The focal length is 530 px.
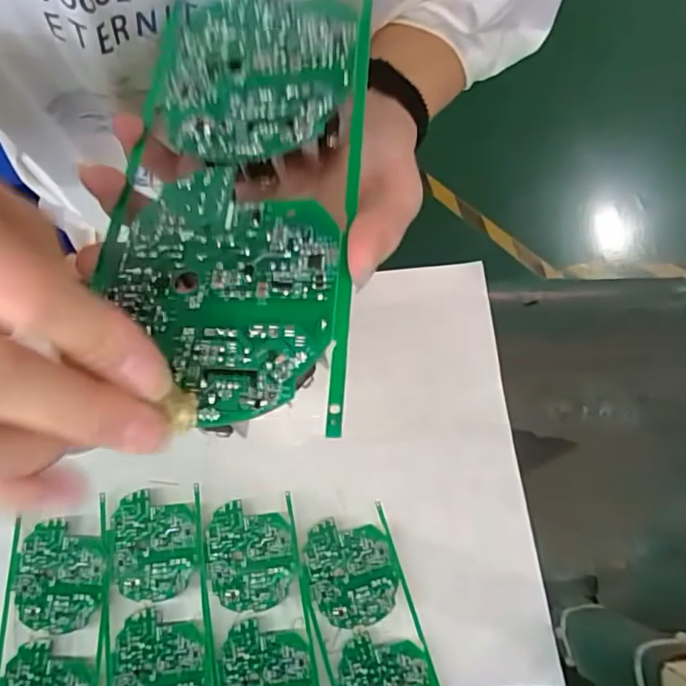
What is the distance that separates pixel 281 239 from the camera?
181mm

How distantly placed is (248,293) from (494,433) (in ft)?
1.502

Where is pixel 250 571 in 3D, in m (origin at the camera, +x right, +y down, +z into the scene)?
(-0.092, 0.215, 0.490)

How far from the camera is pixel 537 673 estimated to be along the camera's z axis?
51.8 cm

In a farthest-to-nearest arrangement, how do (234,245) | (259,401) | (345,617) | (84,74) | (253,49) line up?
(345,617) > (84,74) > (253,49) > (234,245) > (259,401)

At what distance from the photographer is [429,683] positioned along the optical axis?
0.497 metres

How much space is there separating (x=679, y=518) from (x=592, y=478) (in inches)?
3.39

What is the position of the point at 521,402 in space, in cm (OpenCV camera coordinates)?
(18.0, 6.2, 58.8)

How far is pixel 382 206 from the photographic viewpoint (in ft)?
0.667

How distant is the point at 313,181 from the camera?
230mm

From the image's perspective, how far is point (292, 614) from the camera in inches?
20.10

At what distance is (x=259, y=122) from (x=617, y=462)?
0.542 metres

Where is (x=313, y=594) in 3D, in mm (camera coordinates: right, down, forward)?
(-32, 235, 497)

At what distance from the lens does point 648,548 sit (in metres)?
0.570

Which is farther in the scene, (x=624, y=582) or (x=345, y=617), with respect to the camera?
(x=624, y=582)

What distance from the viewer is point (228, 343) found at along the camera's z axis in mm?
168

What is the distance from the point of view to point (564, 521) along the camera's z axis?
0.569 meters

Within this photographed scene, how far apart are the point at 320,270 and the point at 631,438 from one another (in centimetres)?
53.6

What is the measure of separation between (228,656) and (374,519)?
0.604ft

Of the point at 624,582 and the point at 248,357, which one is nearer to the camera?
the point at 248,357

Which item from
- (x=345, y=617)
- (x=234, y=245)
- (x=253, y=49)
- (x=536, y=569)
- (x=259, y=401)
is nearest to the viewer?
(x=259, y=401)

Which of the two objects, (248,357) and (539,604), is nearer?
(248,357)

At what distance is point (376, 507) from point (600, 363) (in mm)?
293
